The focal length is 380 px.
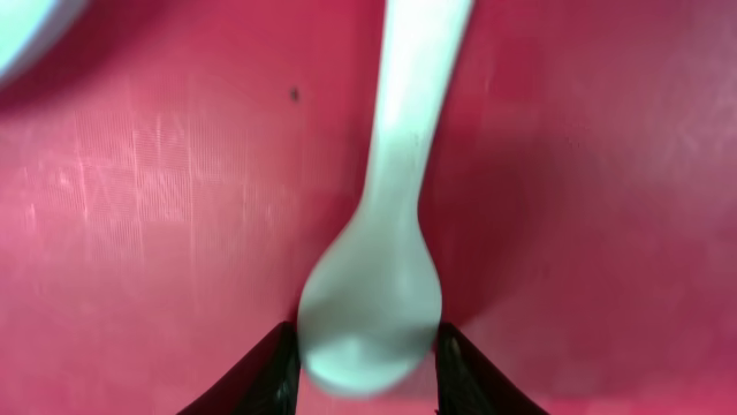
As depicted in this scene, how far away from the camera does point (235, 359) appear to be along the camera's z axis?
101 millimetres

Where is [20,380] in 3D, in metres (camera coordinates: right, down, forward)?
(-0.098, 0.048, 0.104)

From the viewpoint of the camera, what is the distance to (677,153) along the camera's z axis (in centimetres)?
8.3

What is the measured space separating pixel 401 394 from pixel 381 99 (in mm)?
81

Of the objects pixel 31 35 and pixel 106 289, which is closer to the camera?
pixel 31 35

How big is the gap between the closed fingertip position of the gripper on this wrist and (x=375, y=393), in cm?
2.1

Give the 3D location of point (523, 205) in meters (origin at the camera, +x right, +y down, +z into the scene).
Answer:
(0.036, -0.001, 0.087)

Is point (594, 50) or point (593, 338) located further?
point (593, 338)

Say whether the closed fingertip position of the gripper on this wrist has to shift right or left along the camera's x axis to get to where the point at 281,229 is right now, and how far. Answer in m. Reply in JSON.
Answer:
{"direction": "left", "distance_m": 0.020}

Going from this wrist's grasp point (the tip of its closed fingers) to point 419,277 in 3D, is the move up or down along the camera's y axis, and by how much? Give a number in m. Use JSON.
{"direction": "up", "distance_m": 0.018}

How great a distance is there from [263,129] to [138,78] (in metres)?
0.027

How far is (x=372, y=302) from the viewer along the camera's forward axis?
3.40 inches

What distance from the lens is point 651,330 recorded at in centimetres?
9.9

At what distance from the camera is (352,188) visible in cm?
8.6

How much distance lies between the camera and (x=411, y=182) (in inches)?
3.17

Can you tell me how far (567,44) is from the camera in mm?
76

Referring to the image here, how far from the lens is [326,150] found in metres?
0.083

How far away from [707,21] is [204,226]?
11.6 centimetres

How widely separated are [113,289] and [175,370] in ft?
0.092

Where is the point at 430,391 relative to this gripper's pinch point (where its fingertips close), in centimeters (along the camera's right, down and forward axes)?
(1.8, 1.8, 1.0)

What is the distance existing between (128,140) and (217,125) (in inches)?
0.81

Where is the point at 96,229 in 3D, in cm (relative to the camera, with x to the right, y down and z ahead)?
(-6.6, 0.5, 8.9)

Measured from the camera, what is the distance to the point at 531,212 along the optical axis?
0.287 ft
